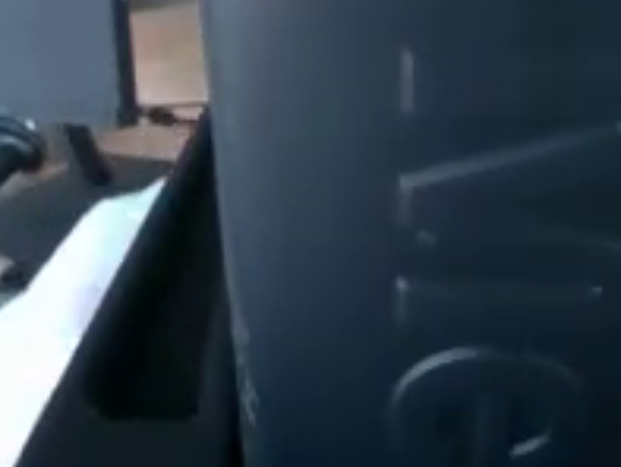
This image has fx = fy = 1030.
Prompt: i need the depth for the point at (442, 389)
A: 1.2 in B: 1.8 in C: 2.6 in
Response: C: 2.6 in

Prompt: How far back from the lens is the point at (550, 175)?
A: 2.2 in B: 4.7 in
Response: A: 2.2 in

Prompt: I'm trying to tell which is farther from the camera, the point at (521, 370) or the point at (58, 156).
A: the point at (58, 156) B: the point at (521, 370)
Response: A: the point at (58, 156)

Prompt: What is the distance between the camera and the point at (285, 443)?
A: 4.0 in B: 5.8 in C: 8.3 in D: 2.8 in
Response: D: 2.8 in

Prompt: For this image, determine the depth of the point at (294, 269).
A: 2.4 in B: 16.4 in C: 4.6 in D: 8.7 in
Response: A: 2.4 in

